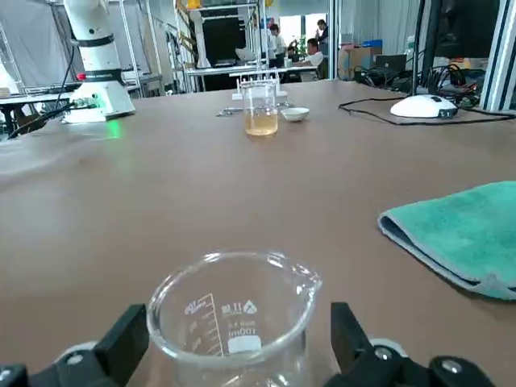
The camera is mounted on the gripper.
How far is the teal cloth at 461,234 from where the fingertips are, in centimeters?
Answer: 18.5
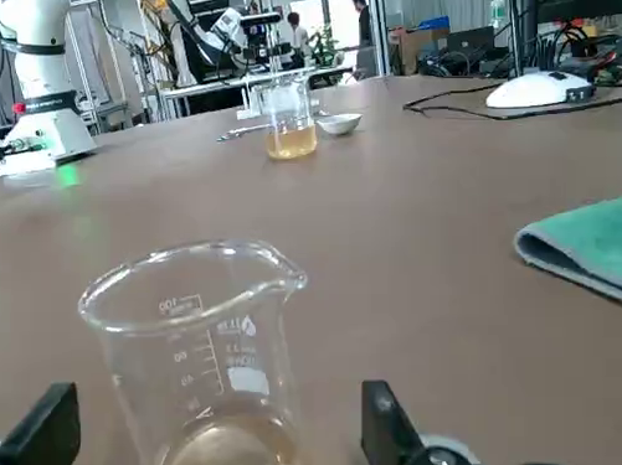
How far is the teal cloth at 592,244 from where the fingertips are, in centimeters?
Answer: 19.9
